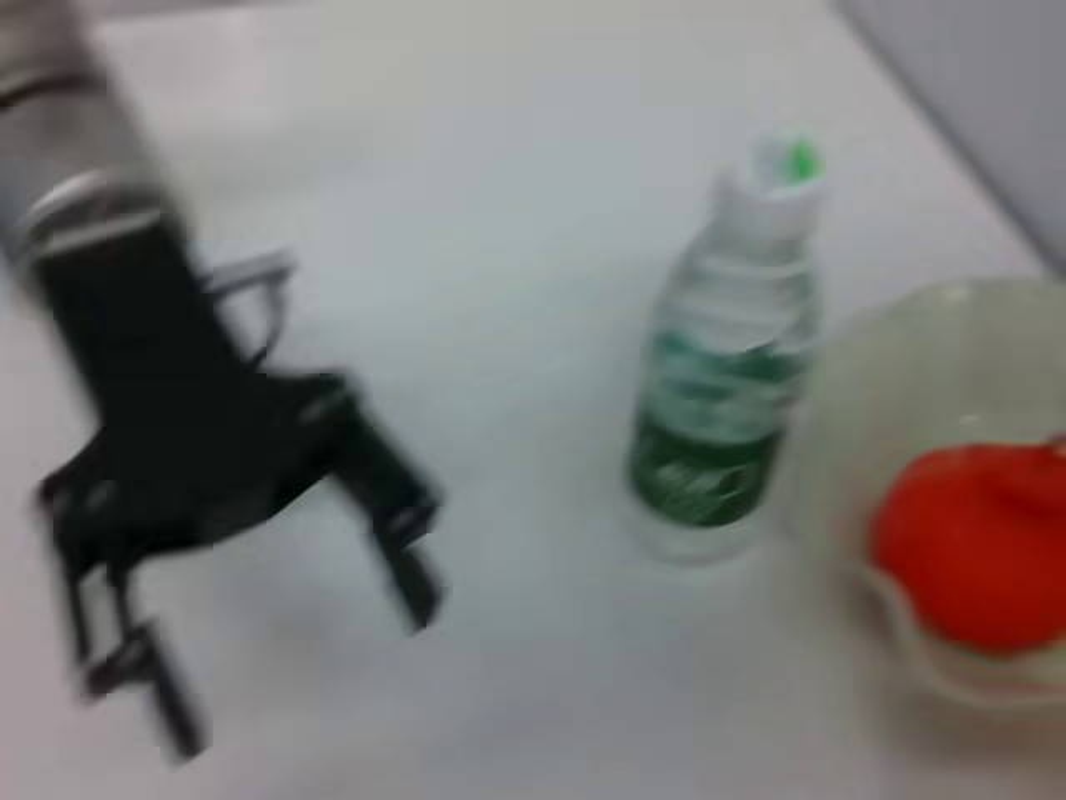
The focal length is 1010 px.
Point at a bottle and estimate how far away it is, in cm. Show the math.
Location: (723, 419)
Edge pixels: (650, 321), (806, 372)
Apparent size = √((806 - 650)² + (372 - 321)²) = 164 px
Real size ≈ 5.7 cm
Distance from the camera = focal length × real size / apparent size = 1010 × 5.7 / 164 = 35.1 cm
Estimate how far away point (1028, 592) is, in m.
0.367
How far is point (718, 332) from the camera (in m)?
0.336
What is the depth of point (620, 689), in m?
0.385
